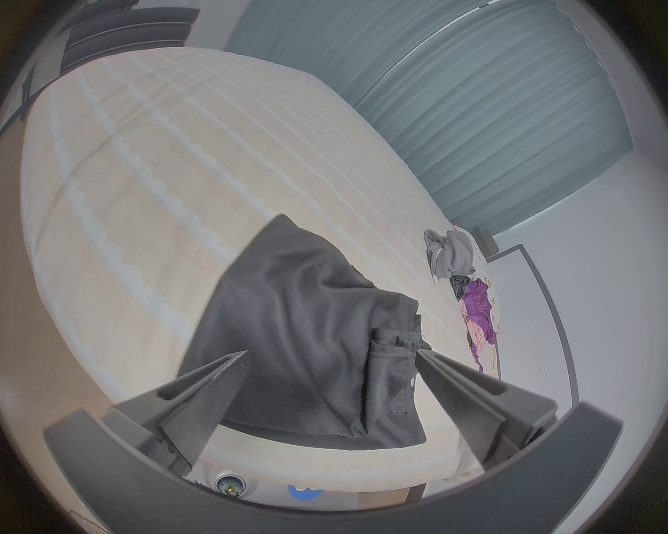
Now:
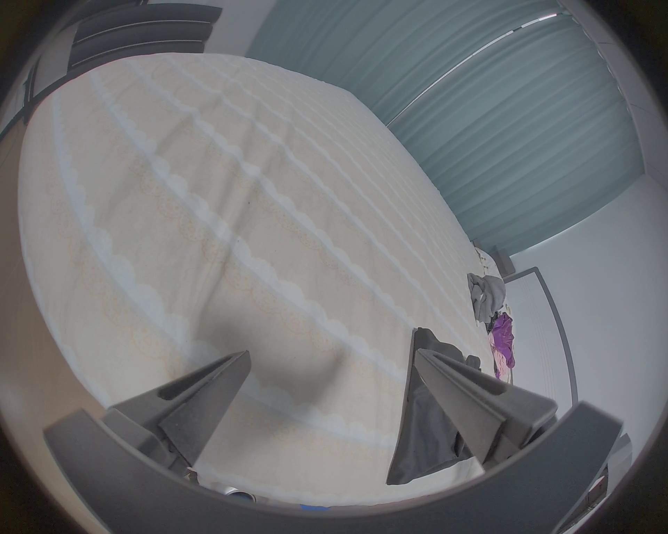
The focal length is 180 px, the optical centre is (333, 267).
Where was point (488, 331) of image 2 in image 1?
[458, 297]
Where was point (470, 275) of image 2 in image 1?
[428, 232]
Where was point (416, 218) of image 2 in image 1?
[339, 155]
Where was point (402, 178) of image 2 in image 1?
[337, 129]
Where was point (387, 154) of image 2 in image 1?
[328, 113]
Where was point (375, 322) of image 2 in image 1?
[205, 194]
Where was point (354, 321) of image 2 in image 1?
[178, 185]
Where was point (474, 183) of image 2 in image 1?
[449, 158]
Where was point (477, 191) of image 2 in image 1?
[453, 167]
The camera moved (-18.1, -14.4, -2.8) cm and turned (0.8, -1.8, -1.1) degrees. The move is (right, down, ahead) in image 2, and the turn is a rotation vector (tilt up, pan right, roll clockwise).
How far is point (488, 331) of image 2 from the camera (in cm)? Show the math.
Match in image 1: (458, 297)
Lens distortion: too large to triangulate
Depth ≈ 58.8 cm
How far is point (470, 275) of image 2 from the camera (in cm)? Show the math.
Match in image 1: (428, 232)
Lens distortion: too large to triangulate
Depth ≈ 60.4 cm
